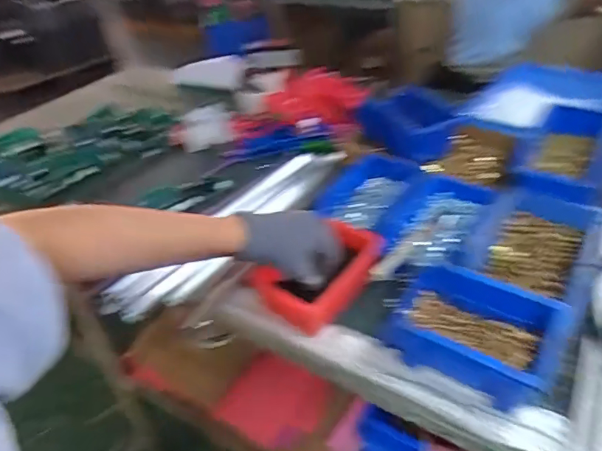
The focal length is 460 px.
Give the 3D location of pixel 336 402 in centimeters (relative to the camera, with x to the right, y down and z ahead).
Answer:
(6.4, 32.3, 83.7)

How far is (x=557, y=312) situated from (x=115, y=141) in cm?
97.2

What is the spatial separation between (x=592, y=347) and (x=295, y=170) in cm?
51.0

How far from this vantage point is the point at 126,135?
3.505ft

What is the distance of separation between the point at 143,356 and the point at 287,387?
31.3cm

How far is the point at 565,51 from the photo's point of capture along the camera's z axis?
4.411ft

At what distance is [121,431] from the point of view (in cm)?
125.1

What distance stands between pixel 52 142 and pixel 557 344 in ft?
3.51

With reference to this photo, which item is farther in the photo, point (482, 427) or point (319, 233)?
point (319, 233)

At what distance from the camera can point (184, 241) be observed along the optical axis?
463 mm

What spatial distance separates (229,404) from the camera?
0.90 meters

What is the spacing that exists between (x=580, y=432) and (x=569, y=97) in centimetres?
67.2

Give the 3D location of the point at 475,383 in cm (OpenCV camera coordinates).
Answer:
(17.6, 16.0, 45.6)

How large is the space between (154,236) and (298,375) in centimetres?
50.6

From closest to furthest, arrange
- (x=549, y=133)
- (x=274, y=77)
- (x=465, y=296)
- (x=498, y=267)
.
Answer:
(x=465, y=296) < (x=498, y=267) < (x=549, y=133) < (x=274, y=77)

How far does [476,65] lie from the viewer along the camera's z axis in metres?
1.35

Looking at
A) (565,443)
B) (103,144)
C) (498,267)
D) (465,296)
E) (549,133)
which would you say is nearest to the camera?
(565,443)

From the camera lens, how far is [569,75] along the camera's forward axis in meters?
0.88

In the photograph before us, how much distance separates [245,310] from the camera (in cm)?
55.9

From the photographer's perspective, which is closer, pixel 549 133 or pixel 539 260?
pixel 539 260

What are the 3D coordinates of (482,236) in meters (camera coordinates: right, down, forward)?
(0.234, 0.015, 0.581)

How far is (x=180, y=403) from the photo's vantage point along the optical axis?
92.2 cm

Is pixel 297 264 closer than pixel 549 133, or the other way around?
pixel 297 264
